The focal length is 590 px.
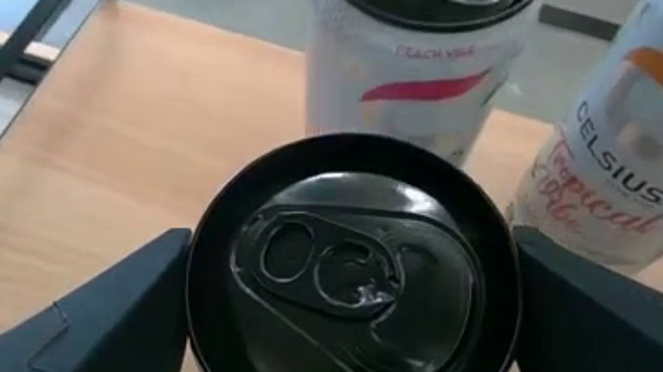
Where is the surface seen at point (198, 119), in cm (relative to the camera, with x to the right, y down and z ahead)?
(-6.9, -3.5, 30.4)

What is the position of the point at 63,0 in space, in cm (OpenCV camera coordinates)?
(-13.5, -9.3, 28.8)

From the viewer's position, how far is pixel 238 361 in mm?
94

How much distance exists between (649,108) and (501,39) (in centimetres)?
5.0

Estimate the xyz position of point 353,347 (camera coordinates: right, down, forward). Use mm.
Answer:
(3, 25, 94)

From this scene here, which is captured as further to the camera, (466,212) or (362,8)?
(362,8)

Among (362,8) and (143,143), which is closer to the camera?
(362,8)

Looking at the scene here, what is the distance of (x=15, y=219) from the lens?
0.277 meters

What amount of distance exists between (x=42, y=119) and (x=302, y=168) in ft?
0.791

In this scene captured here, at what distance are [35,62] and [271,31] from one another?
3.675 ft

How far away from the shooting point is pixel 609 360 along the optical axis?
0.250 feet

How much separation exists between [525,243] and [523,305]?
0.40 inches

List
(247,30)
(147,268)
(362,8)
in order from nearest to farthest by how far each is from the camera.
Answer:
(147,268), (362,8), (247,30)

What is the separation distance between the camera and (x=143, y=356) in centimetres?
7.9

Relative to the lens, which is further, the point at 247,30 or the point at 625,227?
the point at 247,30

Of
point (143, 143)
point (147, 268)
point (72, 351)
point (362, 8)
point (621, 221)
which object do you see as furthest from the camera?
point (143, 143)

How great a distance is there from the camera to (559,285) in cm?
8.6

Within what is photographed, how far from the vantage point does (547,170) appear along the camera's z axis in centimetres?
21.0

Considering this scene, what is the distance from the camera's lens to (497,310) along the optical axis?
0.095 m

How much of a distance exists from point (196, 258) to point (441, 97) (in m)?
0.070

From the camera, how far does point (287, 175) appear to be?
0.352 ft

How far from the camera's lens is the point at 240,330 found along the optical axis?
0.096 meters

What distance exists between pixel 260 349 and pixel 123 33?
274 millimetres
